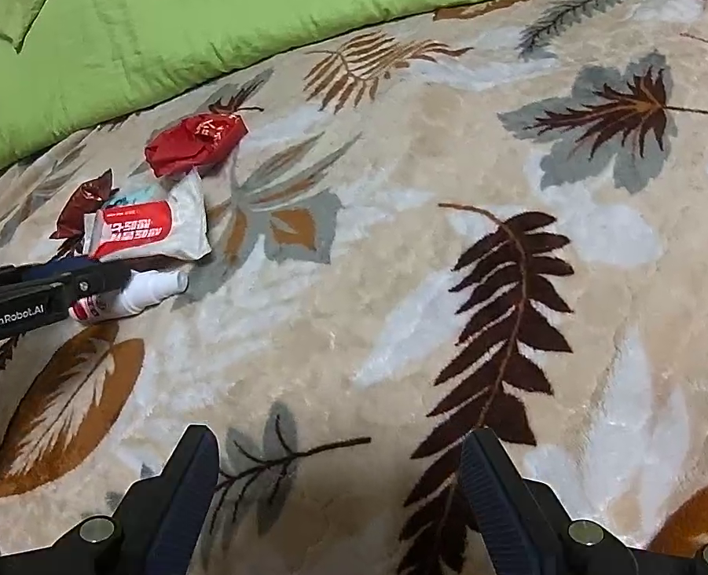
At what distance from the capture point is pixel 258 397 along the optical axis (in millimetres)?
223

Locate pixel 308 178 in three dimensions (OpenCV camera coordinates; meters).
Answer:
(-0.031, -0.075, 0.324)

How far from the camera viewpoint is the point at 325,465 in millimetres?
191

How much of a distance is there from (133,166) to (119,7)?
0.860 feet

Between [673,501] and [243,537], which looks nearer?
[673,501]

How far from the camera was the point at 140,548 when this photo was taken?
0.071 m

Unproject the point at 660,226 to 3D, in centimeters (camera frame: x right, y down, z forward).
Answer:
(15.2, -3.2, 20.4)

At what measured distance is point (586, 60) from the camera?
0.314m

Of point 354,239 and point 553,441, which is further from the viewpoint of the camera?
point 354,239

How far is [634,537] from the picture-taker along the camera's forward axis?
134 mm

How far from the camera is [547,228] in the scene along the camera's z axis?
0.228m

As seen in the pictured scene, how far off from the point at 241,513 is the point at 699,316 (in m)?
0.216

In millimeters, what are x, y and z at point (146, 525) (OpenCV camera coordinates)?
(-39, 45, 77)

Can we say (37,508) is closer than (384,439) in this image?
No

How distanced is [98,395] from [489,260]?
0.239 metres

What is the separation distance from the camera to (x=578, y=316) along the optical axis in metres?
0.192

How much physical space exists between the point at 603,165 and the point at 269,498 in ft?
0.805

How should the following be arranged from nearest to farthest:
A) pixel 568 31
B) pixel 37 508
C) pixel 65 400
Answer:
pixel 37 508, pixel 65 400, pixel 568 31

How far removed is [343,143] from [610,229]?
192 mm

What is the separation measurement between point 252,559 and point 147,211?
0.782 feet

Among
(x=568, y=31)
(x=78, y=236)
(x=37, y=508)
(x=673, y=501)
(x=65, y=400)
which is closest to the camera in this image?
(x=673, y=501)

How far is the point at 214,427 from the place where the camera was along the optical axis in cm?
22.1

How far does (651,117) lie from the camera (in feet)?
0.837
